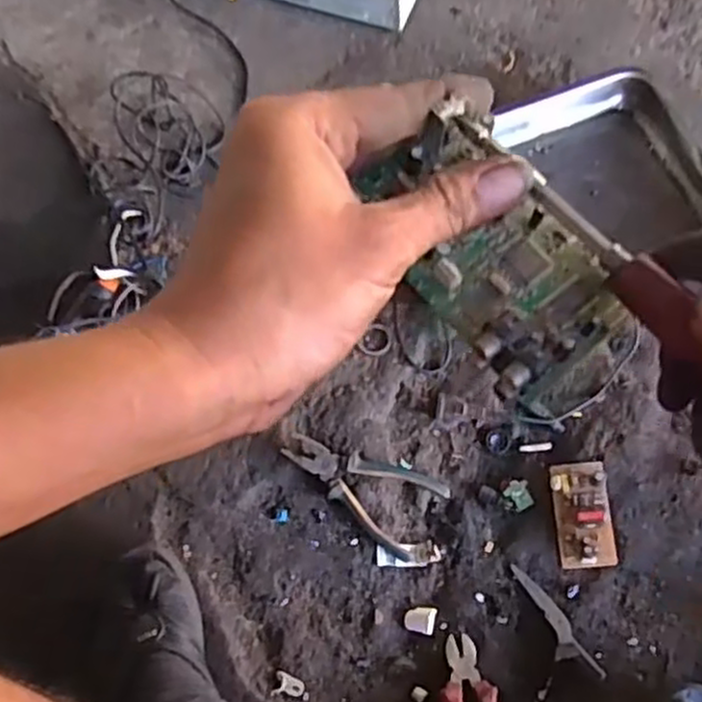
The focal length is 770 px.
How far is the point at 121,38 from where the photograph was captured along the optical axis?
3.539ft

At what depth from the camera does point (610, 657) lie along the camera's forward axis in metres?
0.704

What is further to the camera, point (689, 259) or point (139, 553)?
point (139, 553)

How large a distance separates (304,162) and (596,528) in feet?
2.008

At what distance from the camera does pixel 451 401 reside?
82.5cm

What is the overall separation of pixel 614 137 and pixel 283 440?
55.4 cm

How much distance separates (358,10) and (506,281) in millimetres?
868

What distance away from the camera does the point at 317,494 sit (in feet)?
2.622

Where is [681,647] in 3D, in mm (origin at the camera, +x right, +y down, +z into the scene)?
(322, 290, 694)

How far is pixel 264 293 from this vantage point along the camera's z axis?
247mm

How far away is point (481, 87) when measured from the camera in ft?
1.044

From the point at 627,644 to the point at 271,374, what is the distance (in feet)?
2.004

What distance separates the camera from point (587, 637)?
2.344 feet

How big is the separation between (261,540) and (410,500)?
0.160 meters

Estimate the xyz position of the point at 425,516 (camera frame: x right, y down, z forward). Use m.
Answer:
(0.083, 0.180, 0.796)

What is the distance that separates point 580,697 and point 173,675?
1.236ft

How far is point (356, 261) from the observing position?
0.257 m

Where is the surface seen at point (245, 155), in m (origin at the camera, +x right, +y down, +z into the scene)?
(-0.033, -0.063, 0.267)

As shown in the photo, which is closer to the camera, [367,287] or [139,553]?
[367,287]

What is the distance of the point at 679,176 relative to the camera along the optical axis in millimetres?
932
